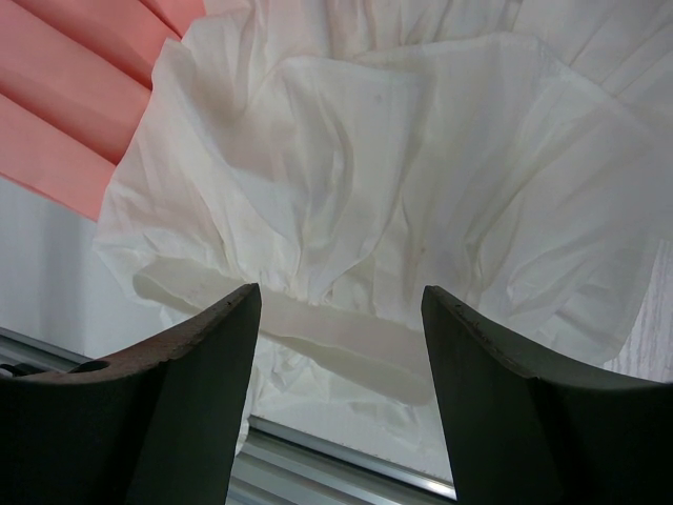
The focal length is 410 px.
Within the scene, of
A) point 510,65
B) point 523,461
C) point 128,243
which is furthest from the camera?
point 128,243

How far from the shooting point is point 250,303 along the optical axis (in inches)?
5.21

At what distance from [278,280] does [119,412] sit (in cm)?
26.4

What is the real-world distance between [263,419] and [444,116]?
306mm

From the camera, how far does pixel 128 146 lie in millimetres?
347

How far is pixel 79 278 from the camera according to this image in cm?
48.7

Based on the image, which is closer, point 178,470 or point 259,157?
point 178,470

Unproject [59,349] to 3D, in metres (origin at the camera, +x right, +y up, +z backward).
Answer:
(-0.339, -0.123, -0.530)

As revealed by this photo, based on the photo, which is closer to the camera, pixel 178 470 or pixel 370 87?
pixel 178 470

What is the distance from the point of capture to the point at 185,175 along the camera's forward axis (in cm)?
33.8

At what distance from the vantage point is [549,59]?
0.249 meters

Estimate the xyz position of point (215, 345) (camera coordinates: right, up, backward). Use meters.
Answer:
(-0.027, -0.022, -0.100)

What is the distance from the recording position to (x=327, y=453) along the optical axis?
366 mm

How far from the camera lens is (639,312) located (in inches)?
10.02

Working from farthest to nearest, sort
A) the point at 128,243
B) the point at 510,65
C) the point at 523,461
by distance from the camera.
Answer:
the point at 128,243 → the point at 510,65 → the point at 523,461

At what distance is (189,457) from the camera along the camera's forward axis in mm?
89

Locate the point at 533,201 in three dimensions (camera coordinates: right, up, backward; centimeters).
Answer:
(13.0, 3.2, -26.1)

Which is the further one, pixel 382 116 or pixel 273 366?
pixel 273 366

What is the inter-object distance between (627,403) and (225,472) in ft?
0.338

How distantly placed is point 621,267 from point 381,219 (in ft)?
0.509

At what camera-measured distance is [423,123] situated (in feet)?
0.844

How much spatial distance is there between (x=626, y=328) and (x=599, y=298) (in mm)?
24

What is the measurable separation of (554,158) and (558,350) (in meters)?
0.123
